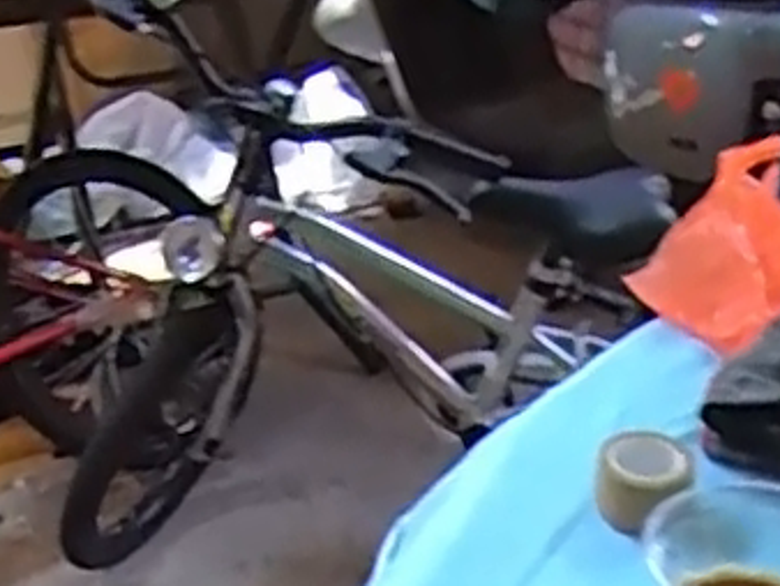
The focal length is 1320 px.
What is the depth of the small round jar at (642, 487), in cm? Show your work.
Endpoints: (635, 430), (635, 536)
Real span ≈ 4.2 cm
Apparent span = 536 − 430 = 106 px
Distance from the camera = focal length × real span / apparent span = 1320 × 4.2 / 106 = 52.3 cm
